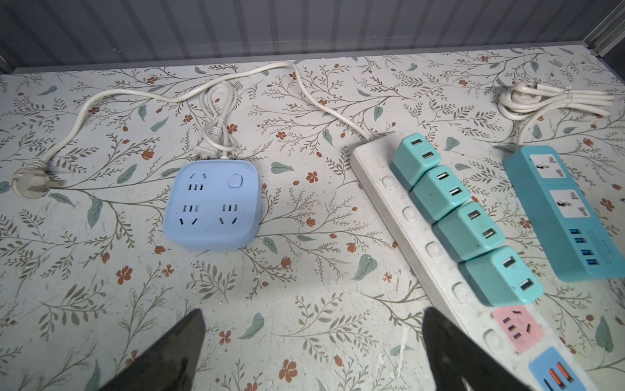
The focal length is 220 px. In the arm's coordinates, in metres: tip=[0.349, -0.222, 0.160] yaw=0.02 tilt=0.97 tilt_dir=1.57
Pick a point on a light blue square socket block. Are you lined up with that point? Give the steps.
Light blue square socket block: at (439, 193)
Where the gripper would land if lowered vertically: (305, 324)
Error right in the picture: about 0.127 m
Error up in the picture: about 0.102 m
Picture right, in the arm's axes = (cos(yaw), sin(yaw)) = (cos(0.02), sin(0.02)) = (1.000, 0.020)
Picture up, in the arm's axes = (-sin(yaw), cos(yaw)) = (-0.020, 1.000)
Move = error right * picture right + error up * picture up = 0.127 * (1.000, 0.020) + 0.102 * (-0.020, 1.000) = (0.125, 0.105) m
New position = tip + move = (0.349, -0.222) + (0.125, 0.105) = (0.474, -0.117) m
Length of the move = sqrt(0.125^2 + 0.105^2) = 0.163 m
Lined up (within 0.02 m)? 0.163 >= 0.02, so no
